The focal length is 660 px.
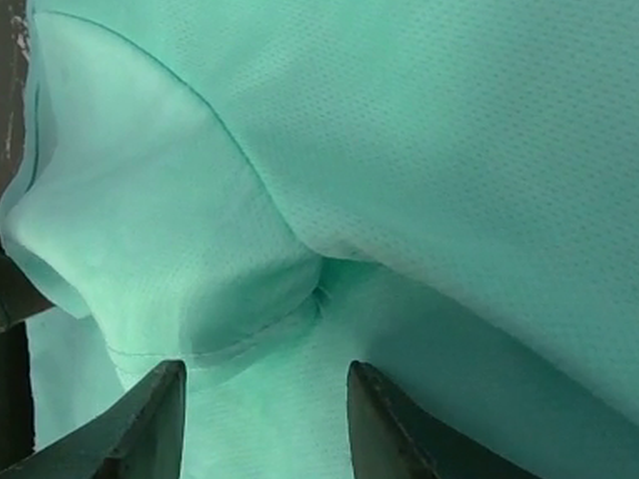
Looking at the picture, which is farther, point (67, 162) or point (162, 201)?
point (67, 162)

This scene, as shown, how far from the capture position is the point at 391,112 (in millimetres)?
126

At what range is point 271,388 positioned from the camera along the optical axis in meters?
0.18

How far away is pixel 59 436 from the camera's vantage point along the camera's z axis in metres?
0.30

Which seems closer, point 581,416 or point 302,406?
point 581,416

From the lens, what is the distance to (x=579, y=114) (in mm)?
102

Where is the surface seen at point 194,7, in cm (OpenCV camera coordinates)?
(-3.2, -5.8, 16.6)

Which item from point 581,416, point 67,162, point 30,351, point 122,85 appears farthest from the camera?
point 30,351

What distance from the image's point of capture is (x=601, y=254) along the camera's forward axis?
10.1 centimetres

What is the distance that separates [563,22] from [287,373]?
10.6cm

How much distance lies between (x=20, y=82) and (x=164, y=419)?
235mm

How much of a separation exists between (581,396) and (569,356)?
11mm

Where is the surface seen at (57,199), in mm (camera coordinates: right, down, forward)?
(-79, -12, 192)

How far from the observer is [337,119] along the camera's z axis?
136mm

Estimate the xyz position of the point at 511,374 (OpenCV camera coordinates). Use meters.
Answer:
(0.035, 0.025, 0.121)

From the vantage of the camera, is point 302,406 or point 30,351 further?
point 30,351

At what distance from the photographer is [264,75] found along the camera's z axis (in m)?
0.15

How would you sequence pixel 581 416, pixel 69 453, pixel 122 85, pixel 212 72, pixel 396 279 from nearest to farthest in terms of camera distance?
pixel 69 453
pixel 581 416
pixel 396 279
pixel 212 72
pixel 122 85

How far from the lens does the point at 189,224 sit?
146 millimetres

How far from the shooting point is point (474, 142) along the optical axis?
0.11 m

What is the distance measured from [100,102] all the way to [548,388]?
0.16 m

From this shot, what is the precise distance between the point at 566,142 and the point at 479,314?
31 mm

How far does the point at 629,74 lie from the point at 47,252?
155 millimetres
